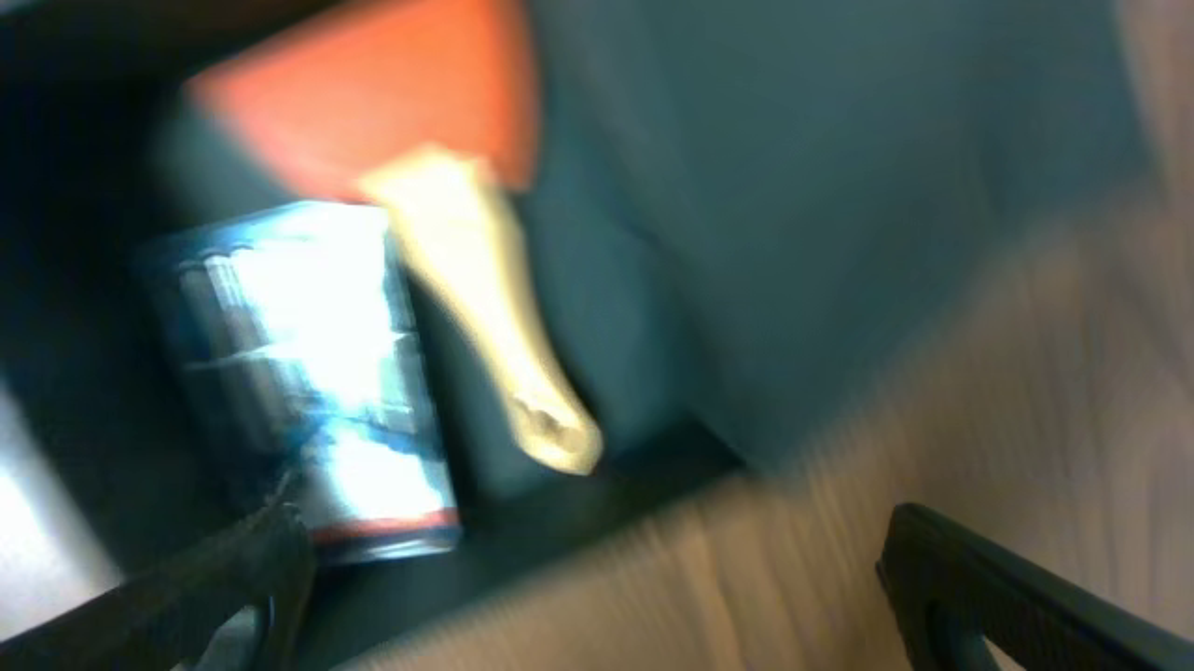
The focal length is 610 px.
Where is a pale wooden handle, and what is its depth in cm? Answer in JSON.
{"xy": [458, 233], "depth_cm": 21.8}
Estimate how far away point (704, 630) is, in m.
0.295
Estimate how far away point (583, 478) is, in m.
0.254
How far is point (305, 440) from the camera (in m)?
0.233
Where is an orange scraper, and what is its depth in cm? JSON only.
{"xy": [379, 103], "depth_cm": 20.8}
